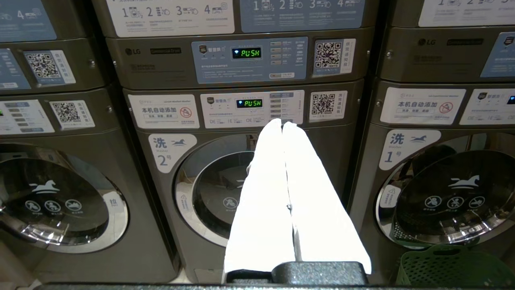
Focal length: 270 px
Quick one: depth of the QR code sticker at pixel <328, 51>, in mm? 661 millimeters
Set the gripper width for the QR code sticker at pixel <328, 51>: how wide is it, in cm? 6.4 centimeters
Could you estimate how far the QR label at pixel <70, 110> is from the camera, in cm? 75.1 centimeters
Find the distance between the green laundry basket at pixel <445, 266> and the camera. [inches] 41.7 inches
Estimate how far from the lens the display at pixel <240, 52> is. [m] 0.653 meters
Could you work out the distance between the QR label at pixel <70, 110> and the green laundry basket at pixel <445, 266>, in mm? 1434 millimeters
